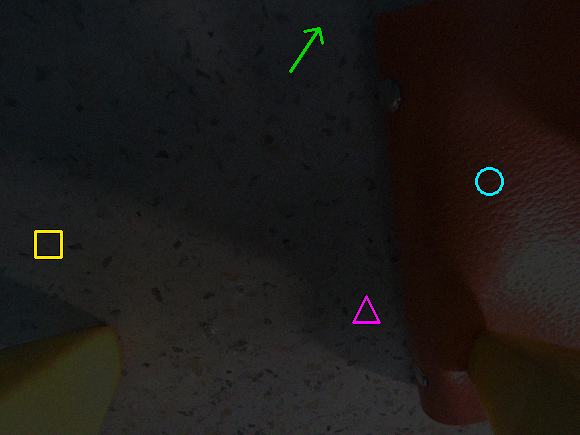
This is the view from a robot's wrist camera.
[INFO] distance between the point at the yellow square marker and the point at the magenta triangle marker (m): 0.080
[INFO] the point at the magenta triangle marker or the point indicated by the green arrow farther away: point at the magenta triangle marker
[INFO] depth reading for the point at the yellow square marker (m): 0.082
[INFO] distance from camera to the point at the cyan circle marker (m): 0.070
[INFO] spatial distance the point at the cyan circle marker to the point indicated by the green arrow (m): 0.046
